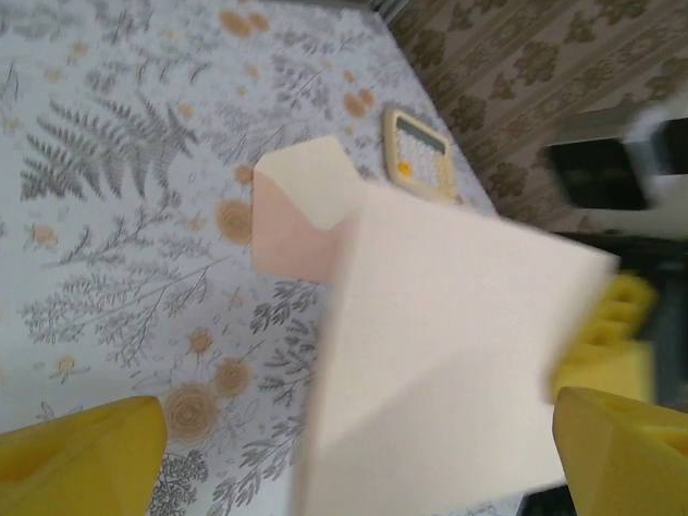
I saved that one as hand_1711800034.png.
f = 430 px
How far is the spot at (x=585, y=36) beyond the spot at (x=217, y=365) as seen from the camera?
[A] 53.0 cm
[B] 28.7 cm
B
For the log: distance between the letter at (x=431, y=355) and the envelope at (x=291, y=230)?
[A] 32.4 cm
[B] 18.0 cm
A
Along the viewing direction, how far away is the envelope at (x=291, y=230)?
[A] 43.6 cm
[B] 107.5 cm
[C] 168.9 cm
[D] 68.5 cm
A
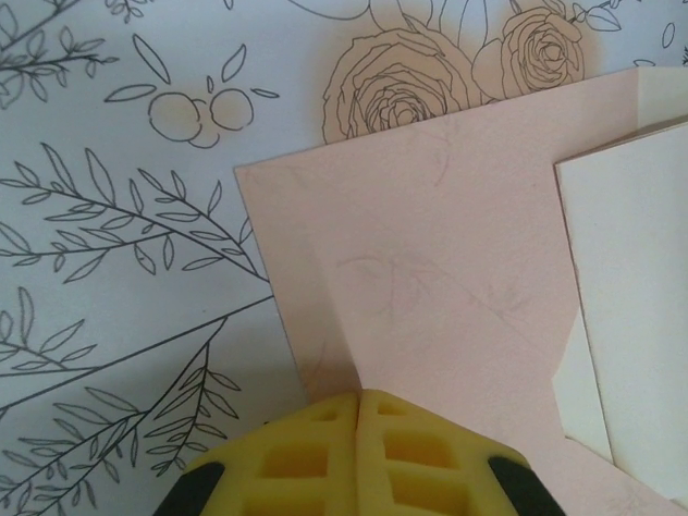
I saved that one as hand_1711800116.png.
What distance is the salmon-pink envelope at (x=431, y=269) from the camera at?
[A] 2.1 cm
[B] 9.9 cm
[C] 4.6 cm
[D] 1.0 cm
B
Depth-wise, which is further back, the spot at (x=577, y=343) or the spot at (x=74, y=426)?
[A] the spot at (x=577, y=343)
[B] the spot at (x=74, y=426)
A
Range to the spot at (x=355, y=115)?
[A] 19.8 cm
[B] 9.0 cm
B
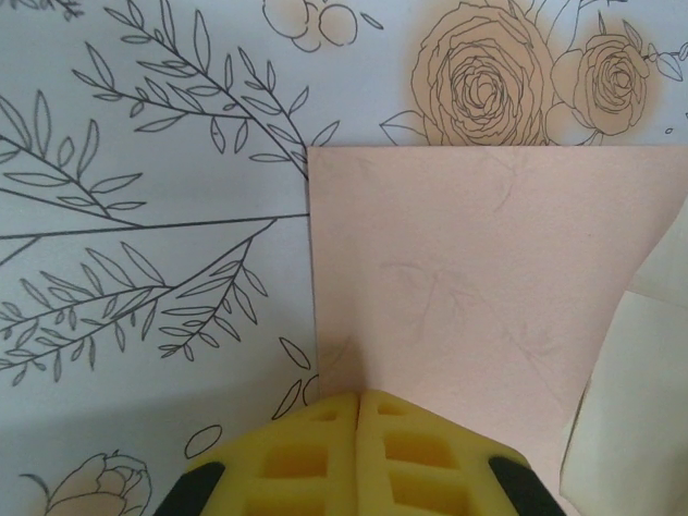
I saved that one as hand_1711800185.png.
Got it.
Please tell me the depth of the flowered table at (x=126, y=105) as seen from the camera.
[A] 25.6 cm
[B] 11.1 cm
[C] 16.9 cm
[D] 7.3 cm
D
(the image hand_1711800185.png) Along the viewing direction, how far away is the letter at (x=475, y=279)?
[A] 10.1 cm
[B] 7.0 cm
A
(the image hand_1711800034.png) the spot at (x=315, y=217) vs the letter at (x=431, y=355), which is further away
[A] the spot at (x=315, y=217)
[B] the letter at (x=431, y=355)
A
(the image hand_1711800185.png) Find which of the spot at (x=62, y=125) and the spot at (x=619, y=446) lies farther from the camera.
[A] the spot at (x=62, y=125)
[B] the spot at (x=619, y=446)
B
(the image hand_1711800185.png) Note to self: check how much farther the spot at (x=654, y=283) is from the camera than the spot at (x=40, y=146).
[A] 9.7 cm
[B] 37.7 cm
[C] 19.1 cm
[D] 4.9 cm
D
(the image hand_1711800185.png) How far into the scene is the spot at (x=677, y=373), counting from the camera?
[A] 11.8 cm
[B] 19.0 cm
A
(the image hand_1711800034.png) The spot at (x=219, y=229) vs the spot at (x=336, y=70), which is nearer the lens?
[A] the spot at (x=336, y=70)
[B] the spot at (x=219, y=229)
B
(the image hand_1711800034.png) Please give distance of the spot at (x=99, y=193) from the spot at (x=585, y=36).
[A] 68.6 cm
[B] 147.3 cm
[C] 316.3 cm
A
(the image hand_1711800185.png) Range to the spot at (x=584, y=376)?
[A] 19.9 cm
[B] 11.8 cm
B
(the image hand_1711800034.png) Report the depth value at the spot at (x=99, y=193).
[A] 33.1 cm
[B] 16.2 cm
A
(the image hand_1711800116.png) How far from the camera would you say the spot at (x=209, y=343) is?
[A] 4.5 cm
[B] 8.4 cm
B
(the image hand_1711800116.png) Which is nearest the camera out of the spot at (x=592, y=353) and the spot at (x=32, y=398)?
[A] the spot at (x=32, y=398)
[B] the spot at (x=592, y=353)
A
